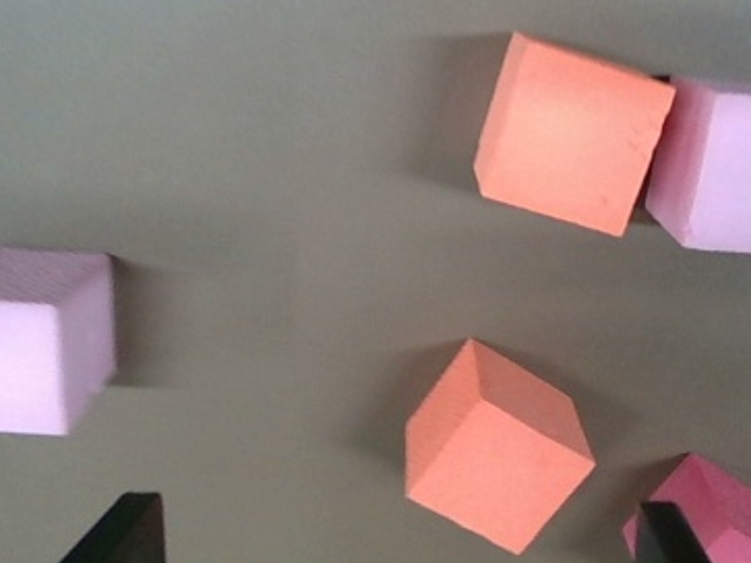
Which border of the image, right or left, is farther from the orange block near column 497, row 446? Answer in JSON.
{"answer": "left"}

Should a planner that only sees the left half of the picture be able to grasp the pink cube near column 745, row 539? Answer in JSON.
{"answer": "no"}

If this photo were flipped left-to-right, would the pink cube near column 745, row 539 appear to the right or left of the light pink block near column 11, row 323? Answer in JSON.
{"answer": "left"}

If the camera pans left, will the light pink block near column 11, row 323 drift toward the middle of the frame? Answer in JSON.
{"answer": "yes"}

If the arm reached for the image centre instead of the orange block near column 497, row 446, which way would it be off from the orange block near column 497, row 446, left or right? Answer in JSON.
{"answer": "left"}

